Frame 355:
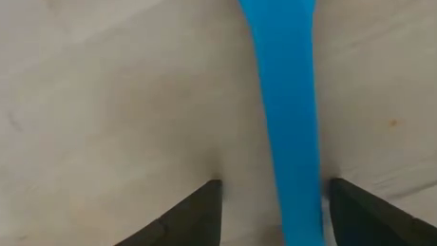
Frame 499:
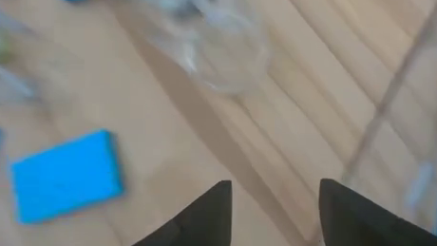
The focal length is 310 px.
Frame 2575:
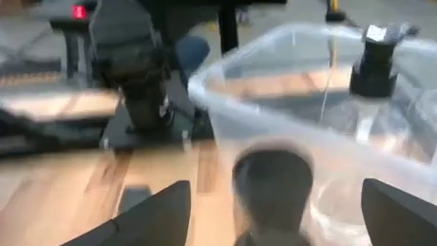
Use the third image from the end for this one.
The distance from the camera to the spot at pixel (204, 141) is 10 centimeters.
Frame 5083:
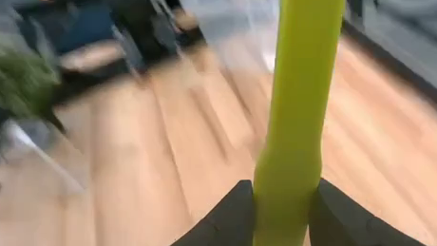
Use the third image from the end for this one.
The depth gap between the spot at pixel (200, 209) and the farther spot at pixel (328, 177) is 17 centimeters.
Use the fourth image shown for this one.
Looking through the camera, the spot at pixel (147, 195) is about 47 centimeters away.
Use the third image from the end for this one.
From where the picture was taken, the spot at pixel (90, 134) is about 30 centimeters away.
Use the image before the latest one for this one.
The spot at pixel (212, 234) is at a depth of 31 centimeters.
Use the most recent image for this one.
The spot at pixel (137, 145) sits 55 centimeters from the camera.
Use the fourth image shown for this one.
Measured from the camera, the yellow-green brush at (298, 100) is 8 centimeters away.
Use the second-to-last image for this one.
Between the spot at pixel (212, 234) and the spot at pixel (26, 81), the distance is 293 centimeters.
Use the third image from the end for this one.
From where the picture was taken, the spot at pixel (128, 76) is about 32 centimeters away.
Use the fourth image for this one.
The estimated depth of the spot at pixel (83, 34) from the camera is 154 centimeters.
